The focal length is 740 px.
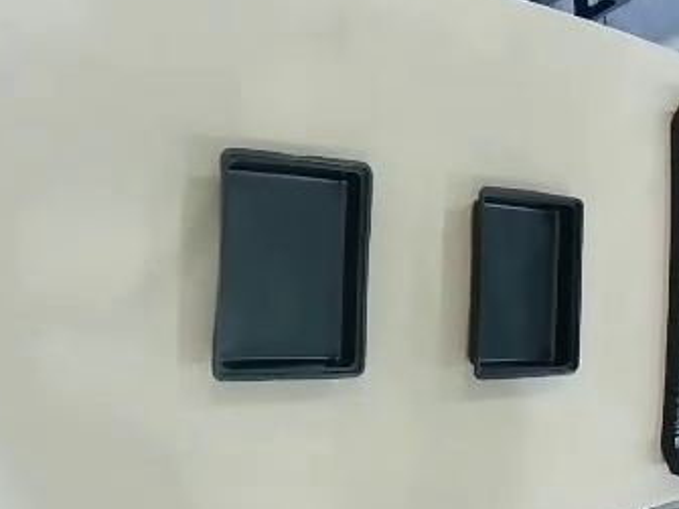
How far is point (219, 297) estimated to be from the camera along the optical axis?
0.60 meters

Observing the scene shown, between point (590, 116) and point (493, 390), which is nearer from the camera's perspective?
point (493, 390)

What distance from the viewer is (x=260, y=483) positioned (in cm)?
63.1

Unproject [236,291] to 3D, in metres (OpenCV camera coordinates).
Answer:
(-0.089, 0.030, 0.624)

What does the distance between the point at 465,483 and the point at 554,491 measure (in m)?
0.13

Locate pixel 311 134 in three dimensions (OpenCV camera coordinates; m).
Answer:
(-0.026, -0.108, 0.654)

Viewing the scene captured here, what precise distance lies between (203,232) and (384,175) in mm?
180

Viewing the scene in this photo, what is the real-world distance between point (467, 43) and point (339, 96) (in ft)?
0.52

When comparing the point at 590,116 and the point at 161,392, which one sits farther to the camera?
the point at 590,116

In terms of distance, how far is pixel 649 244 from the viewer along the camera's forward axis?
0.83m

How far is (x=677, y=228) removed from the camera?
33.13 inches

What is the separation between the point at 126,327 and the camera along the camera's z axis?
1.919ft

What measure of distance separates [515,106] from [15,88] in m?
0.49

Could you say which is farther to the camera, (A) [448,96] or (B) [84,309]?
(A) [448,96]

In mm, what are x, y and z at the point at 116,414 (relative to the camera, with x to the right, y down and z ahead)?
(-187, 129, 580)

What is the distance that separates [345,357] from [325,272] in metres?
0.08

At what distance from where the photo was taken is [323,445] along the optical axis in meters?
0.66

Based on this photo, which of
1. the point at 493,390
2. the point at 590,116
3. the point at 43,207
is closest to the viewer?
the point at 43,207

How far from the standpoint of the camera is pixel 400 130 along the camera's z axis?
69.2 cm

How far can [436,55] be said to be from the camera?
0.71 meters

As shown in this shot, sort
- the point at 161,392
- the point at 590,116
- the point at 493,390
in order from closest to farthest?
the point at 161,392, the point at 493,390, the point at 590,116

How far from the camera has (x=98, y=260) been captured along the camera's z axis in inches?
22.67

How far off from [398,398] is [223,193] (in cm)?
25.7
